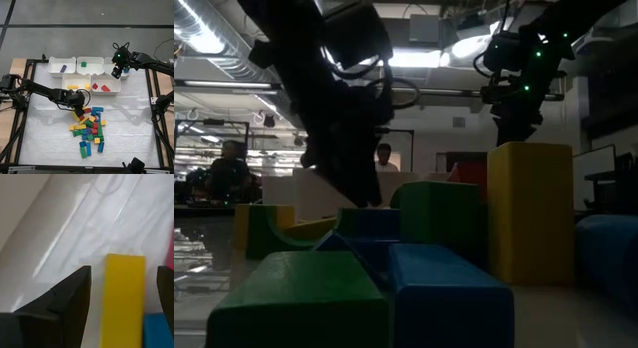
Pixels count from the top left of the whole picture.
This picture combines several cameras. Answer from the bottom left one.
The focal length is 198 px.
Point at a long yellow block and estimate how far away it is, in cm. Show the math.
Location: (121, 297)
Edge pixels: (102, 301), (143, 303)
Size in pixels = sqrt((143 - 102)^2 + (303 - 301)^2) = 41 px
Actual size ≈ 2.5 cm
Depth = focal length * actual size / size in pixels = 198 * 2.5 / 41 = 12.1 cm
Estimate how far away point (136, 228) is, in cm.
14.7
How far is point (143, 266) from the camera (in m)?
0.127
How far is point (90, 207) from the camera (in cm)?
14.8
